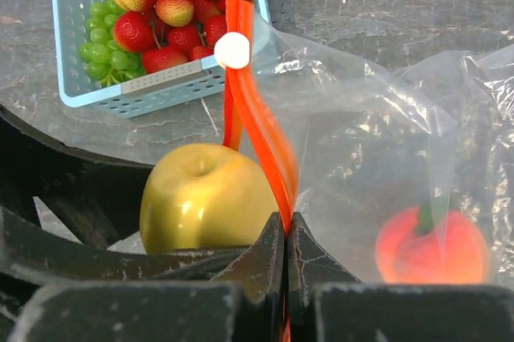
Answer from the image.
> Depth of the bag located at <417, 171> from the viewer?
33.0 centimetres.
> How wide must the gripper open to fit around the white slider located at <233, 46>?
1.5 centimetres.
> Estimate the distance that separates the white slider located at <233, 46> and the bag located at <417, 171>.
23.0 centimetres.
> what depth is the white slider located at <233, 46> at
15.8 centimetres.
